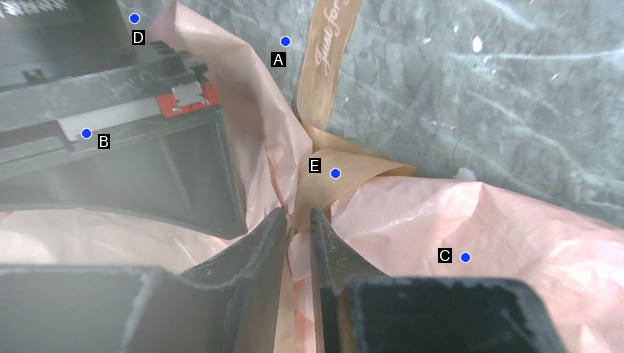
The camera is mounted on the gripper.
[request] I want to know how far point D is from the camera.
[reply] approx. 21.3 cm
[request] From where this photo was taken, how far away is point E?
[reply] approx. 15.6 cm
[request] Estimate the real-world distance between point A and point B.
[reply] approx. 13.4 cm
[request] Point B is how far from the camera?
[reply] approx. 10.0 cm
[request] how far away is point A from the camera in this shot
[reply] approx. 19.9 cm
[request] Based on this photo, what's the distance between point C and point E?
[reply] approx. 7.0 cm
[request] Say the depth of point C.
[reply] approx. 14.0 cm
